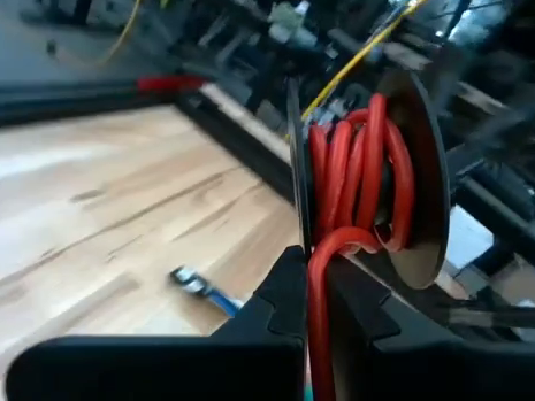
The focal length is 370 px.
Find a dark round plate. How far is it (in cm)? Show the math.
Location: (419, 261)
Endpoints: (408, 71), (424, 287)
Apparent span = √((424 - 408)² + (287 - 71)²) = 217 px
Actual span ≈ 6.3 cm
Distance = focal length × actual span / apparent span = 370 × 6.3 / 217 = 10.7 cm
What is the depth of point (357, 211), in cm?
10.8
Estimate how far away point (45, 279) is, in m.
0.266
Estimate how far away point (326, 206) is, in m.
0.105
